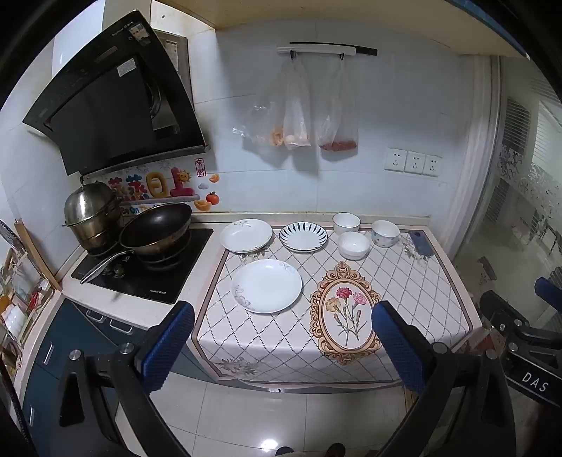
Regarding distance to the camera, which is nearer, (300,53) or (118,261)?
(300,53)

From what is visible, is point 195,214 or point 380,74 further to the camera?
point 195,214

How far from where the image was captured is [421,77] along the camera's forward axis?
502 mm

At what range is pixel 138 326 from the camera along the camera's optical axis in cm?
55.1

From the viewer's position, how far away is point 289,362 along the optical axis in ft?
1.74

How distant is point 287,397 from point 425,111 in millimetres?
1547

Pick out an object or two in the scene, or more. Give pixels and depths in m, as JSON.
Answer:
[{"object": "wall", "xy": [316, 114], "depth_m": 0.642}, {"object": "blue phone", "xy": [420, 242], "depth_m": 0.793}, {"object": "patterned table mat", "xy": [404, 281], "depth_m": 0.645}, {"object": "black wok", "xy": [156, 228], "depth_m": 0.826}, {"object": "stove", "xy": [148, 277], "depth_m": 0.697}, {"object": "white rimmed bowl", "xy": [346, 222], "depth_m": 0.849}]

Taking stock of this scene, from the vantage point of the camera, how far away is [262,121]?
0.63 m

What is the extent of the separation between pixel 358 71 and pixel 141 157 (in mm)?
899

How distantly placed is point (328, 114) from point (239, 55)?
38.6 centimetres

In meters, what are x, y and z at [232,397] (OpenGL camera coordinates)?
(-0.304, -0.932, -1.001)

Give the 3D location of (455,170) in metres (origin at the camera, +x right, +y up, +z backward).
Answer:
(0.752, 0.300, -0.689)

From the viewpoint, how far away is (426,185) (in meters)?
0.78

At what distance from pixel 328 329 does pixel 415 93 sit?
859 mm

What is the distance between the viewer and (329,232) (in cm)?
87.5

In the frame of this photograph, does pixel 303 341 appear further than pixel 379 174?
No

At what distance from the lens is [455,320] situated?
492 millimetres

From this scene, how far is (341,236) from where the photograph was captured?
31.05 inches
